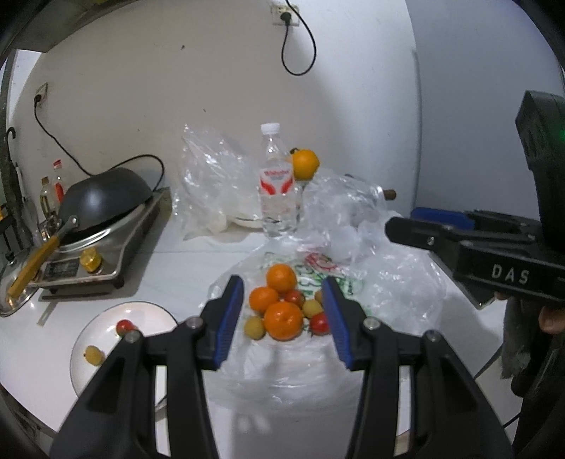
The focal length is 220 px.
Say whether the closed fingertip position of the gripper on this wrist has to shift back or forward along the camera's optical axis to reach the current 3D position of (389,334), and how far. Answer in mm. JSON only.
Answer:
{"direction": "back", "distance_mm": 63}

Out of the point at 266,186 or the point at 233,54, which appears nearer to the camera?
the point at 266,186

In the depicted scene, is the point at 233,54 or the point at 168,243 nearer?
the point at 168,243

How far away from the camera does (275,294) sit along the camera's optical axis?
259mm

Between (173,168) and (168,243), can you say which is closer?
(168,243)

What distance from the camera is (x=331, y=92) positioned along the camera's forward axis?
1.981 feet

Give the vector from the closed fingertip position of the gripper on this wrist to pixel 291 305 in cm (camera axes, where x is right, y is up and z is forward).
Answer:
(1.3, -5.3, 10.4)

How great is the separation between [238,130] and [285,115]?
153 mm

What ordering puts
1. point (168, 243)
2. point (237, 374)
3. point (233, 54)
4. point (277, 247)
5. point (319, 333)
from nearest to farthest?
point (237, 374) → point (319, 333) → point (277, 247) → point (168, 243) → point (233, 54)

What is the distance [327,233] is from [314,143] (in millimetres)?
468

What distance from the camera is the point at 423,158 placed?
21.04 inches

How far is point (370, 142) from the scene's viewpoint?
0.705 meters

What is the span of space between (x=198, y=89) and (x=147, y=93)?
0.171 meters

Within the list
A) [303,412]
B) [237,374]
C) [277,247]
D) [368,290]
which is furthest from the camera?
[277,247]

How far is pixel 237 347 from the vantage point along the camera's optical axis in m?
0.212

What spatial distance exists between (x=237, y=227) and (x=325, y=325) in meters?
0.335

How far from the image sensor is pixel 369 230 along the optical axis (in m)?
0.321

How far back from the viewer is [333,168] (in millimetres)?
725

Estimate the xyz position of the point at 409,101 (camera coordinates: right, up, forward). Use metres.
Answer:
(0.525, 0.518, 0.654)

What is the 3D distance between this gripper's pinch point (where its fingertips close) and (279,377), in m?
0.131

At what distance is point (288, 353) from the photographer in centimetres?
21.4

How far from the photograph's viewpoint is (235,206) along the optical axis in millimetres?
421

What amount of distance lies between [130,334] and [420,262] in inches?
13.60

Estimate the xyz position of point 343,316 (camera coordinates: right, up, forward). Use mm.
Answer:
(26, -37, 83)

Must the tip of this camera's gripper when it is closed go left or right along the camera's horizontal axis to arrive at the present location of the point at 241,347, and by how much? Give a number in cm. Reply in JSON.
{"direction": "left", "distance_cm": 4.5}

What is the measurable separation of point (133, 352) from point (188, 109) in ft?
2.215

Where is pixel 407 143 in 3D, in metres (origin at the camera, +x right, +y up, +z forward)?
(0.522, 0.349, 0.735)
